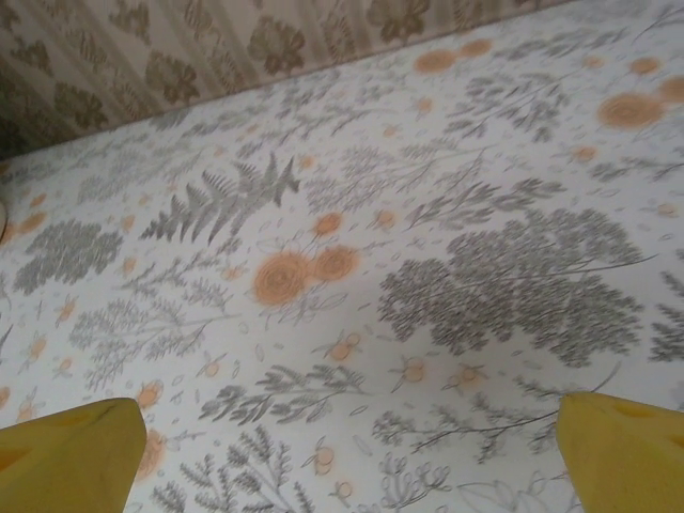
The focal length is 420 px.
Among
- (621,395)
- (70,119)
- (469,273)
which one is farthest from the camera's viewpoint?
(70,119)

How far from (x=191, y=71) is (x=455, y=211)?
0.386 meters

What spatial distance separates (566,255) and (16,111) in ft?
2.211

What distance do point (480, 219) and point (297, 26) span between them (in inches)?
12.64

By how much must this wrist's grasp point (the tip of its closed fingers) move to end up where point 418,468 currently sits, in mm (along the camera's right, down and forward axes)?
(36, 71, 115)

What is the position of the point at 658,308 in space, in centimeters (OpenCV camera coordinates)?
(16.6, 2.8, 21.9)

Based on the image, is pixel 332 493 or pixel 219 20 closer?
pixel 332 493

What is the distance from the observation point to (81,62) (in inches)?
19.44

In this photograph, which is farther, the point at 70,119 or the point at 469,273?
the point at 70,119

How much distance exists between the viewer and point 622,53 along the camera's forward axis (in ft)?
1.108

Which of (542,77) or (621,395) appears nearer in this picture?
(621,395)

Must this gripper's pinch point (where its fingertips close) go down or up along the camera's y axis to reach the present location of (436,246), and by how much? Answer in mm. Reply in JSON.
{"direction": "up", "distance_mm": 42}

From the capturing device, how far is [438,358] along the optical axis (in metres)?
0.238

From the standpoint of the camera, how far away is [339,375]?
0.249 m

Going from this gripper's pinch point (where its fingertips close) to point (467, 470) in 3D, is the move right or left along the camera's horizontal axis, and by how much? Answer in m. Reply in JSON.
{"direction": "right", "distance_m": 0.059}

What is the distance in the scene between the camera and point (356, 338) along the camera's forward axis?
260 millimetres

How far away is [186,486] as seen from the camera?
23.7cm

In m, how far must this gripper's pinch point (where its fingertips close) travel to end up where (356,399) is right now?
0.152

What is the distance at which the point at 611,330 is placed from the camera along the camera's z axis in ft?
0.719

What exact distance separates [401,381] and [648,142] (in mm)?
233

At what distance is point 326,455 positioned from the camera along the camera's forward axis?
225mm

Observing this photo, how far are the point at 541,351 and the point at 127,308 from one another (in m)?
0.301

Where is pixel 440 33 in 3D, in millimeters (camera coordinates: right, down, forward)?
(105, -245, 456)

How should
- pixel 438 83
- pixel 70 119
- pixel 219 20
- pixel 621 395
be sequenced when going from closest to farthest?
pixel 621 395 → pixel 438 83 → pixel 219 20 → pixel 70 119

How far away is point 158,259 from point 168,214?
0.053 meters

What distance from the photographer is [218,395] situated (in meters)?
0.265

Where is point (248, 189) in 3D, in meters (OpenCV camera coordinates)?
(-0.087, -0.060, 0.376)
